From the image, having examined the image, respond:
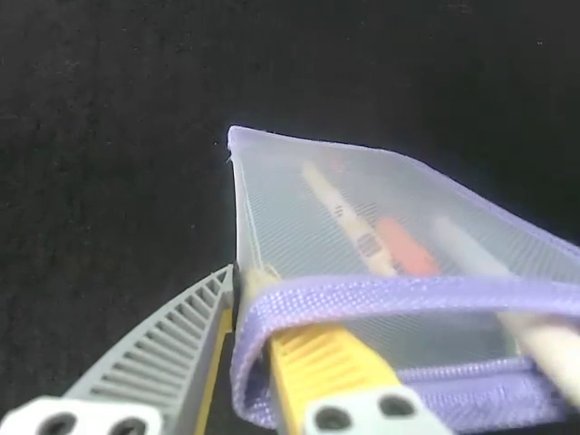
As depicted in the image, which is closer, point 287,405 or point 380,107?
point 287,405

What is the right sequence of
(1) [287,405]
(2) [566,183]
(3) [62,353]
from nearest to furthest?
(1) [287,405]
(3) [62,353]
(2) [566,183]

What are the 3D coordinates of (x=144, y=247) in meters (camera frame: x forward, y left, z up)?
(0.291, 0.103, -0.021)

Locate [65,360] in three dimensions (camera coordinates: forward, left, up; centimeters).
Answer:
(26.6, 14.5, -9.2)

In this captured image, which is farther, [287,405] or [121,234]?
[121,234]

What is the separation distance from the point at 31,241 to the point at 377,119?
0.28 metres

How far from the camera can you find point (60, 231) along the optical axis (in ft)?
0.93

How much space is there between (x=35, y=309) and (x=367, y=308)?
0.25 m

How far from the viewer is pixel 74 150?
0.970 feet

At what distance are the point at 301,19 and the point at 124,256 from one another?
24.5 cm

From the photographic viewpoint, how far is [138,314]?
0.919 feet

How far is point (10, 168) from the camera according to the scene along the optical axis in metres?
0.28

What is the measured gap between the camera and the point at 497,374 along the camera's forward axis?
0.426 ft

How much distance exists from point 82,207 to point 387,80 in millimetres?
269

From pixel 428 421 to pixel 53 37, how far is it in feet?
1.18

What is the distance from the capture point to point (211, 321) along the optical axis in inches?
4.09

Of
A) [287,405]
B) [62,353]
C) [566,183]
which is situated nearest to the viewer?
[287,405]

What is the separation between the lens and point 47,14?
313mm

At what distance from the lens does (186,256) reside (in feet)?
0.97

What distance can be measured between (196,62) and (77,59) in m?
0.09

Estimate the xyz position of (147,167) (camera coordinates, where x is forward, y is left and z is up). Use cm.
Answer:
(30.3, 10.6, 3.8)

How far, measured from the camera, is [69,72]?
0.31 meters

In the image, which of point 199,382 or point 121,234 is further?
point 121,234
